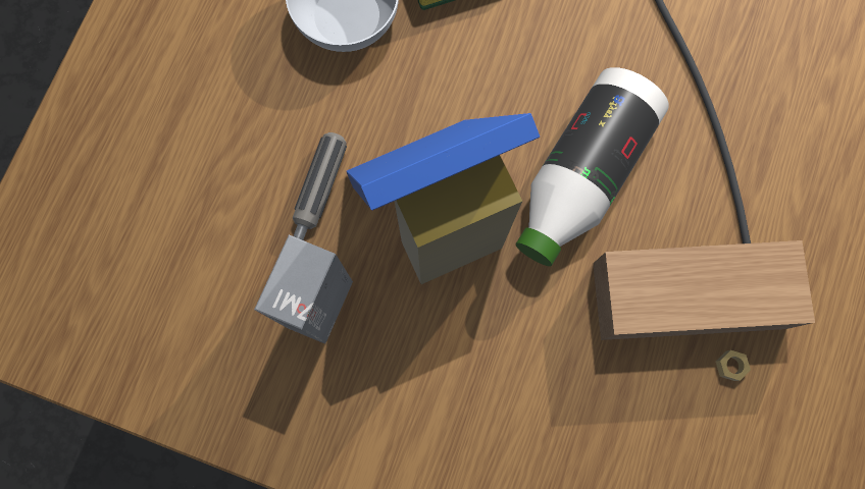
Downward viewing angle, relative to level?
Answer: about 78 deg
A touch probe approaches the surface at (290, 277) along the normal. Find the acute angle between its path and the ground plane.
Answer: about 90 deg
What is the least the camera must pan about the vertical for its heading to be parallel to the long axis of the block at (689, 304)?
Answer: about 86 deg
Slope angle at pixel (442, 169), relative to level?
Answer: about 22 deg
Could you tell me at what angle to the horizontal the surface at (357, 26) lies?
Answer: about 0 deg
